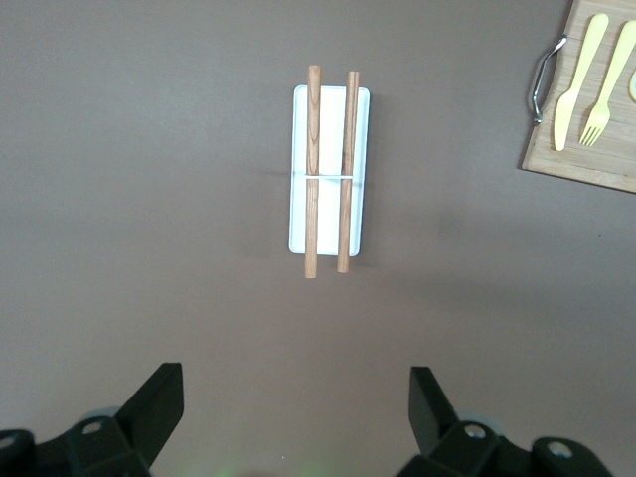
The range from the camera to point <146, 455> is 11.9 centimeters.
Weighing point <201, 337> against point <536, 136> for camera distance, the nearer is point <536, 136>.
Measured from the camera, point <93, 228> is 59.5 centimeters away.
